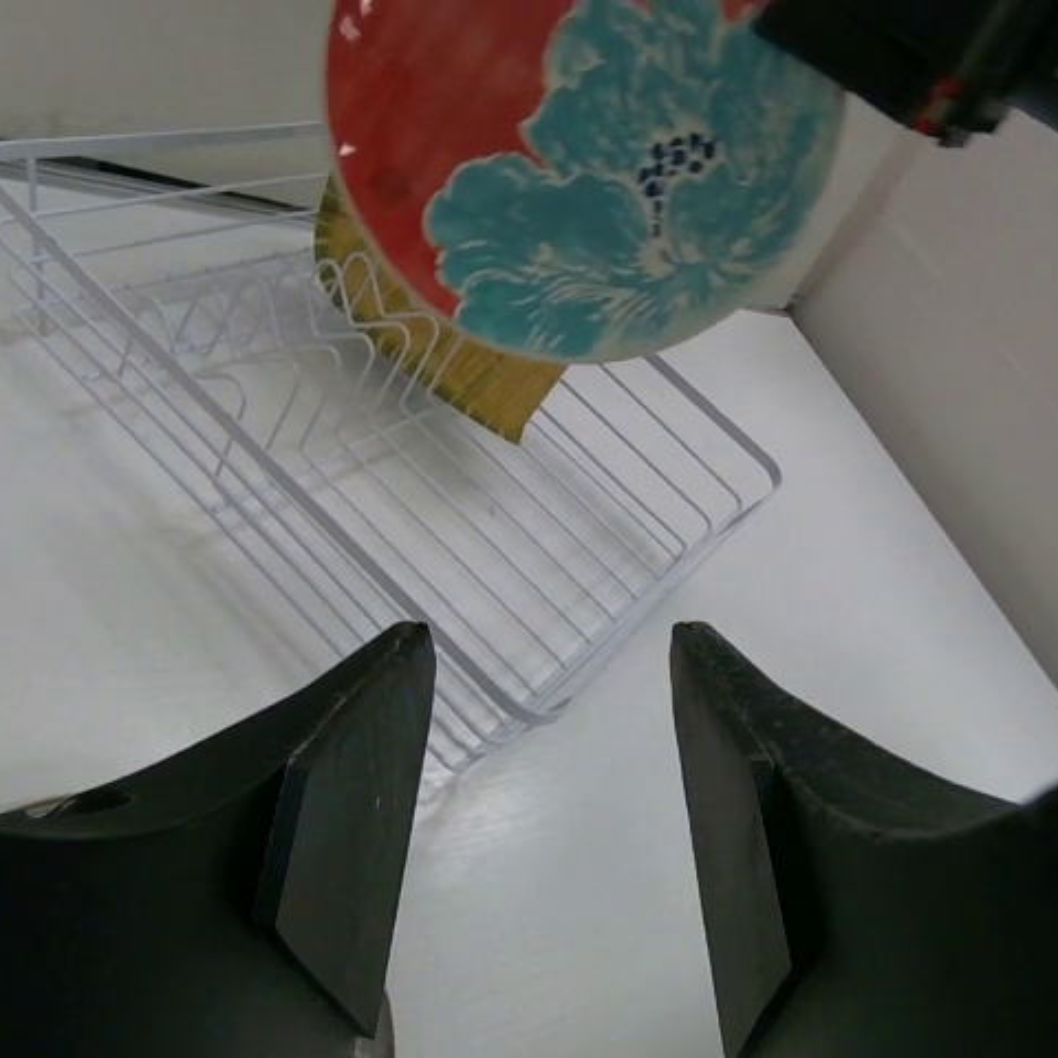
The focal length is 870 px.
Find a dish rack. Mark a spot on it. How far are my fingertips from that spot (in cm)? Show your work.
Where the fingertips would meet: pixel (547, 635), depth ≈ 14.9 cm
Dish rack: pixel (382, 512), depth ≈ 54.2 cm
Ahead = object depth - fingertip depth = 54.2 - 14.9 = 39.3 cm
Right of the fingertips ≈ -11.9 cm
Down from the fingertips ≈ -3.4 cm
Total distance = √(ahead² + right² + down²) = √(39.3² + (-11.9)² + (-3.4)²) = 41.2 cm
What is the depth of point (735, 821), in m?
0.091
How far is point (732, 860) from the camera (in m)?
0.092
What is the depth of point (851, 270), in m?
1.015
